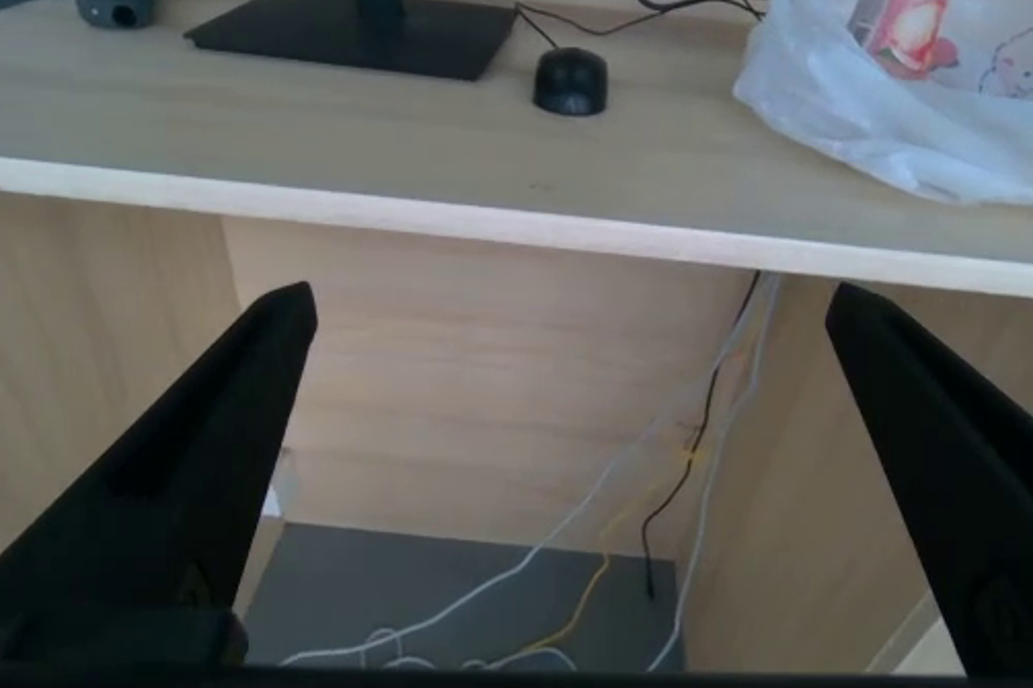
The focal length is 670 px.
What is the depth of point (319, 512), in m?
1.23
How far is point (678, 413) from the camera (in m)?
0.99
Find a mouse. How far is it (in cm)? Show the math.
Location: (569, 83)
Opposite edges: (534, 82), (606, 82)
Span in pixels = 606 - 534 = 72 px
Real span ≈ 4.7 cm
Distance = focal length × real span / span in pixels = 670 × 4.7 / 72 = 43.7 cm
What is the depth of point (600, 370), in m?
0.96
